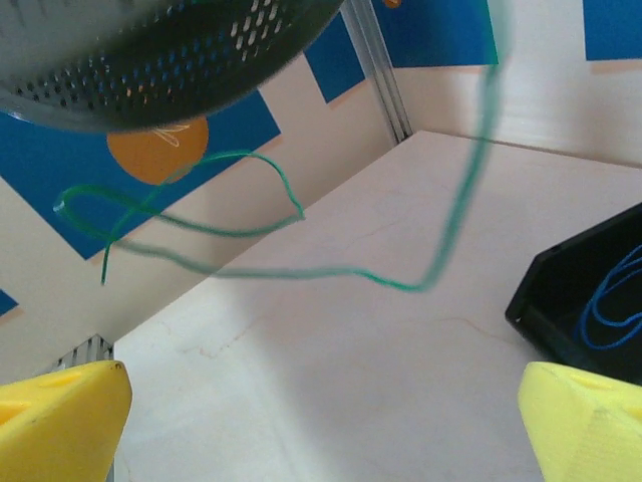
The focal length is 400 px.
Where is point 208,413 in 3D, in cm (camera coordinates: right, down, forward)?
(-13.1, 20.3, 46.2)

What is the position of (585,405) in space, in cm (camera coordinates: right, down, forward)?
(4.9, 3.0, 7.2)

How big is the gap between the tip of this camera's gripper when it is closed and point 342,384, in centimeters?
34.0

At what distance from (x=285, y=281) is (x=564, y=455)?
53.0 centimetres

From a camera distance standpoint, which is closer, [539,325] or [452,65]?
[539,325]

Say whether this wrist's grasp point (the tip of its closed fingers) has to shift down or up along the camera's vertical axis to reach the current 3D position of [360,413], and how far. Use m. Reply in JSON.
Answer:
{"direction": "down", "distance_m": 0.132}

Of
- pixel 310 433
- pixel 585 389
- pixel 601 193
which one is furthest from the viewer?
pixel 601 193

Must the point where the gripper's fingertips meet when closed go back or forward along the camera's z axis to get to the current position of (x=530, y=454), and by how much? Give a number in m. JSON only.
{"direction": "forward", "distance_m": 0.198}

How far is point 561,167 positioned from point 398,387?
37.4 cm

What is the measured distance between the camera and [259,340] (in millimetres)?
521

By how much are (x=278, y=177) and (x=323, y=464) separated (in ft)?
1.770

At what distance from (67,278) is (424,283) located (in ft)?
1.942

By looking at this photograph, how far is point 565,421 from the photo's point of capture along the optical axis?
78 millimetres

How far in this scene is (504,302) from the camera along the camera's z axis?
40.4 centimetres

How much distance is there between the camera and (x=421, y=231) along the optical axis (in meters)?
0.551

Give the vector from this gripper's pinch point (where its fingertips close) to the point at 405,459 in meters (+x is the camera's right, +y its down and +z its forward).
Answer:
(0.071, 0.149, 0.234)

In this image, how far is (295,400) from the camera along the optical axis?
42.2cm

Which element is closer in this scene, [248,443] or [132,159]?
[248,443]

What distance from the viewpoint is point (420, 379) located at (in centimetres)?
37.9

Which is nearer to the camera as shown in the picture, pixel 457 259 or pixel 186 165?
pixel 457 259

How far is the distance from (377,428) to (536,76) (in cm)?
48.1

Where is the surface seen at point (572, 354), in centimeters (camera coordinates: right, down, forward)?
(19.2, 8.6, 29.6)

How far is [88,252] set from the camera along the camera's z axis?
670 millimetres

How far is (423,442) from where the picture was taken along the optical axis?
0.332m

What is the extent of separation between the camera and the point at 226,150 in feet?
2.342

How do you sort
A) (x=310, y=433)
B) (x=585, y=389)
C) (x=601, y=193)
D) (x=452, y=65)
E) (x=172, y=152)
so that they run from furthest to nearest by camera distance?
(x=172, y=152) → (x=452, y=65) → (x=601, y=193) → (x=310, y=433) → (x=585, y=389)

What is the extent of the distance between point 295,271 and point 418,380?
27.8cm
